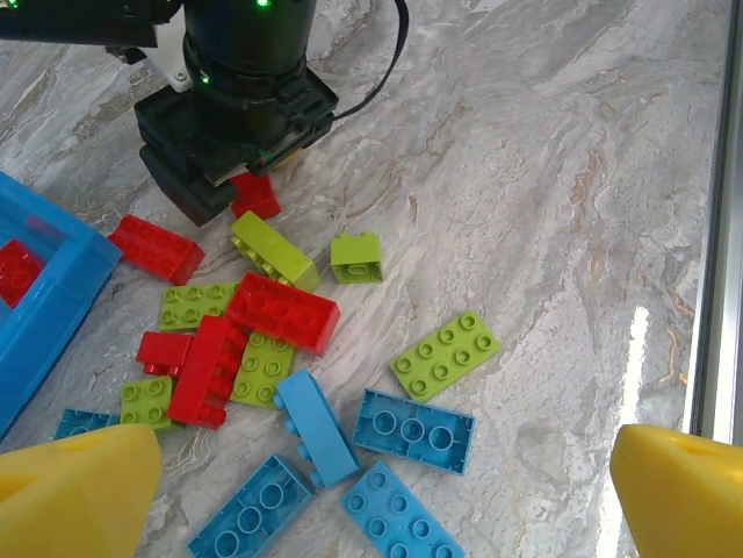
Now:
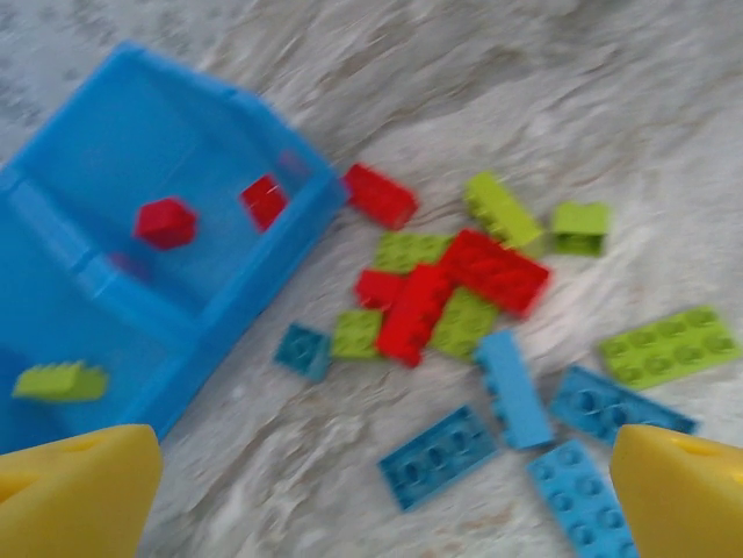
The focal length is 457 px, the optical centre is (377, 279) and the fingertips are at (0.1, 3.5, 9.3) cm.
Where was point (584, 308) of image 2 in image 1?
[374, 332]
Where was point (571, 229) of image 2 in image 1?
[346, 260]
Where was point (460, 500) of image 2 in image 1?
[286, 555]
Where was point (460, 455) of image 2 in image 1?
[276, 507]
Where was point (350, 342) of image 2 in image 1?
[141, 416]
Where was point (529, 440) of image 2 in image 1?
[339, 473]
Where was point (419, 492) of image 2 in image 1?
out of view
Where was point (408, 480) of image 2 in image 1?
[226, 552]
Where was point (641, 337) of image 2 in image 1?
[423, 350]
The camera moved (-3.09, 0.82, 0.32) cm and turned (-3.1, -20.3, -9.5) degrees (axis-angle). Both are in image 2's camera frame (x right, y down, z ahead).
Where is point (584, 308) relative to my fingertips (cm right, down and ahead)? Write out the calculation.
In image 1: (374, 332)
Lens distortion: small
Corrected for the turn = (374, 332) rotated by (3.1, 20.3, 9.5) degrees = (534, 322)
Disparity in x = 534 - 584 = -50 px
Pixels from centre = 534 - 377 = 157 px
Depth = (focal length * move right - pixels from centre * move ahead) / disparity = (457 * (-3.09) - 157 * 0.32) / (-50) = (-1412.13 - 50.24) / (-50) = -1462.37 / (-50) = 29.2 cm
Right of the camera = (x - centre x) * depth / focal length = (584 - 377) * 29.2 / 457 = 13.2 cm
Down from the camera = (y - centre y) * depth / focal length = (308 - 279) * 29.2 / 457 = 1.9 cm
From the fingertips = (right, down, depth) - fingertips = (13.2, 1.9, 29.2) - (0.1, 3.5, 9.3) = (13.1, -1.6, 19.9) cm
If I closed now, would that point be between the fingertips? no
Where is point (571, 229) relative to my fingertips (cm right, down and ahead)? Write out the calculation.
In image 1: (346, 260)
Lens distortion: small
Corrected for the turn = (346, 260) rotated by (3.1, 20.3, 9.5) degrees = (517, 243)
Disparity in x = 517 - 571 = -54 px
Pixels from centre = 517 - 377 = 140 px
Depth = (focal length * move right - pixels from centre * move ahead) / disparity = (457 * (-3.09) - 140 * 0.32) / (-54) = (-1412.13 - 44.8) / (-54) = -1456.93 / (-54) = 27.0 cm
Right of the camera = (x - centre x) * depth / focal length = (571 - 377) * 27.0 / 457 = 11.5 cm
Down from the camera = (y - centre y) * depth / focal length = (229 - 279) * 27.0 / 457 = -3.0 cm
From the fingertips = (right, down, depth) - fingertips = (11.5, -3.0, 27.0) - (0.1, 3.5, 9.3) = (11.4, -6.5, 17.7) cm
If I closed now, would that point be between the fingertips? no
